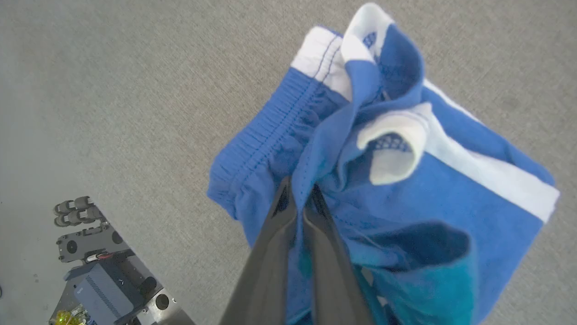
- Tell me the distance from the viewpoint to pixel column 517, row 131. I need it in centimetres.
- In this image, the depth of pixel column 517, row 131 is roughly 13.6 centimetres.
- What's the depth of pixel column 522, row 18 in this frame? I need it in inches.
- From the lens, pixel column 522, row 18 is about 5.6 inches away.
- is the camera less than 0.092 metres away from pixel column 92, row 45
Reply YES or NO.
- NO
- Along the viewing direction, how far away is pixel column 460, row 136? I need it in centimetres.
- Pixel column 460, row 136 sits 12.6 centimetres from the camera.
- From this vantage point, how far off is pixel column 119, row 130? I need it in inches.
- The distance from the camera to pixel column 119, row 130 is 7.2 inches.
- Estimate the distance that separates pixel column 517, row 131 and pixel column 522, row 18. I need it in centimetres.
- The distance of pixel column 517, row 131 from pixel column 522, row 18 is about 7.9 centimetres.
